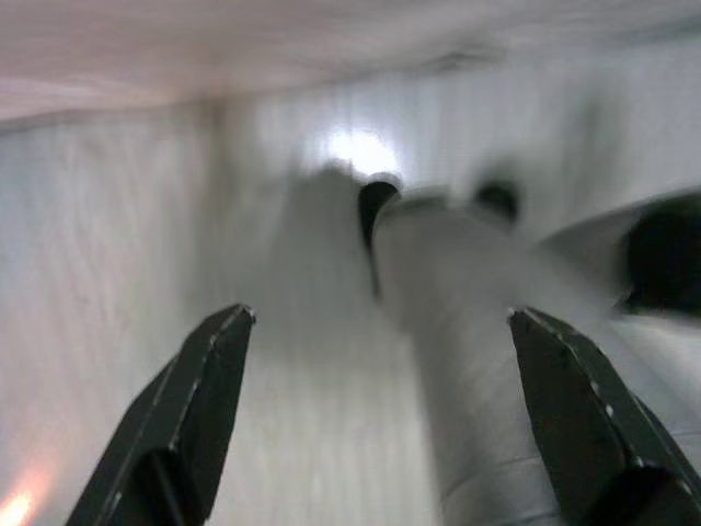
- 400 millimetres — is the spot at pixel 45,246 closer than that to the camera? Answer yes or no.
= no
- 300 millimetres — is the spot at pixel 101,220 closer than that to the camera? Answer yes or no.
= no
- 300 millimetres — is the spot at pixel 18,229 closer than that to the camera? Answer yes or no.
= no
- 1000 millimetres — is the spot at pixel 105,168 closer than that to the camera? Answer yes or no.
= yes
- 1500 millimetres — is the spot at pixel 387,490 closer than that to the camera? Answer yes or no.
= yes
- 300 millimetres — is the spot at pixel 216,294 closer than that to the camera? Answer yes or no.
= no
